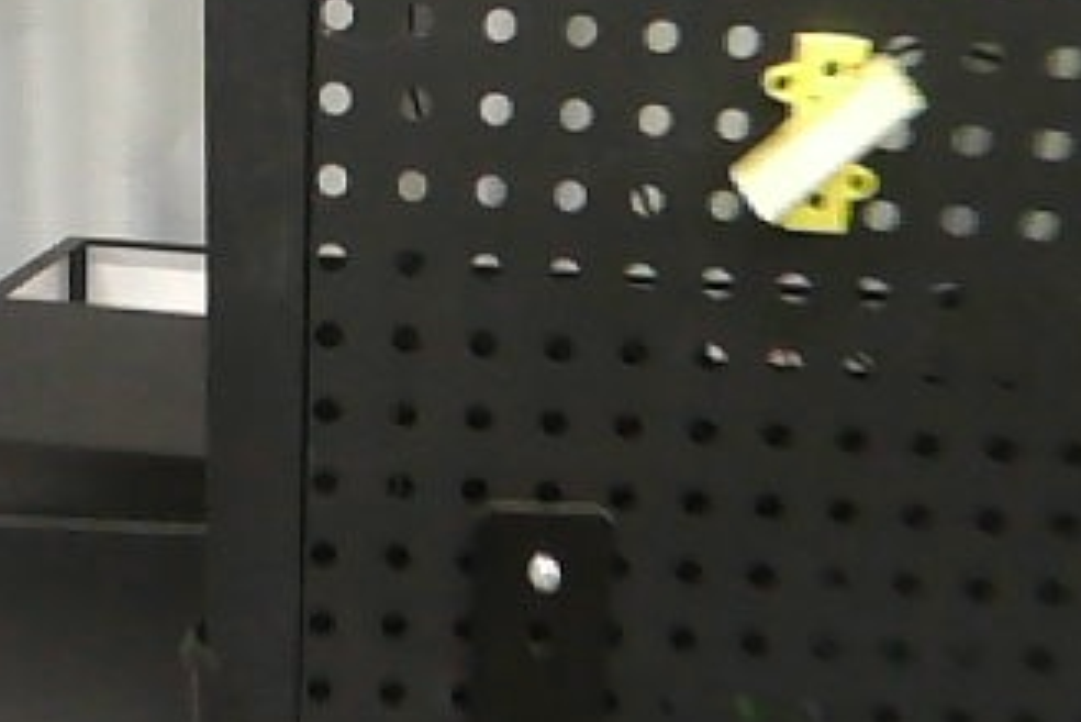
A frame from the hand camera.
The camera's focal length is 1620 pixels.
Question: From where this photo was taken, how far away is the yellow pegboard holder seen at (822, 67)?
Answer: Approximately 313 mm.

